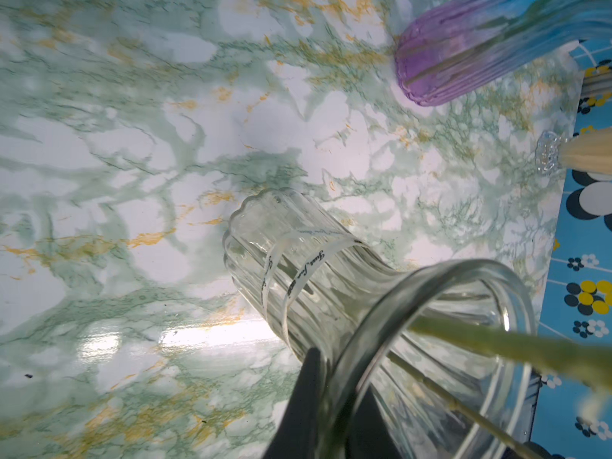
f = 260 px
**Question:** Point (115, 17) vs point (403, 260), which is nearer the lens?
**Answer:** Point (115, 17).

**Question:** Please tell me whether point (150, 368) or point (345, 103) is farther from the camera.
**Answer:** Point (345, 103).

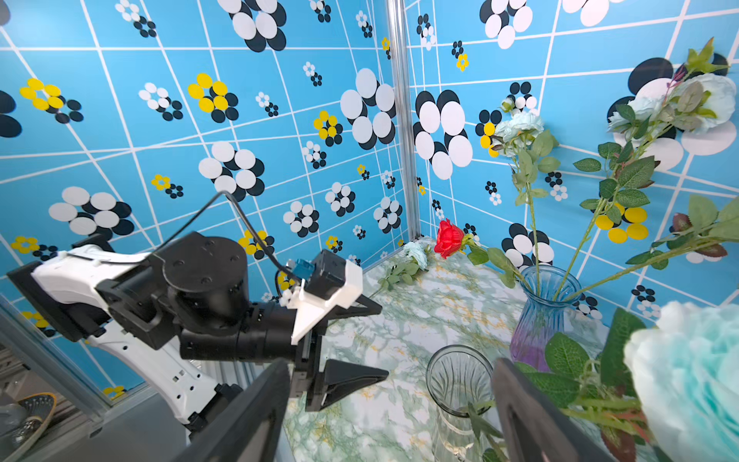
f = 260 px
**Question:** Point (143, 397) vs point (201, 74), which is nearer the lens?
**Answer:** Point (201, 74).

**Question:** Please tell me whether point (167, 120) or point (672, 178) is farther from the camera.
**Answer:** Point (167, 120).

